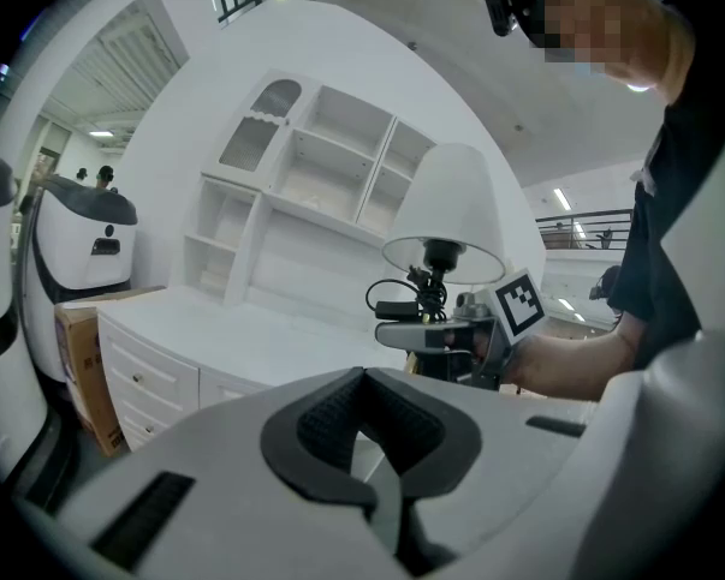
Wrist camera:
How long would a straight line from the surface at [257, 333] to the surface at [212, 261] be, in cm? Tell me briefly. approx 54.0 centimetres
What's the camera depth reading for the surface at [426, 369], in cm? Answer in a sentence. The camera is 21.6 centimetres from the surface at [426, 369].
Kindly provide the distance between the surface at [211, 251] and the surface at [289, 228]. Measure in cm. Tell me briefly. Close to 43.4 centimetres.
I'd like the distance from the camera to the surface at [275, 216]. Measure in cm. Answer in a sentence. The depth is 85.1 centimetres.
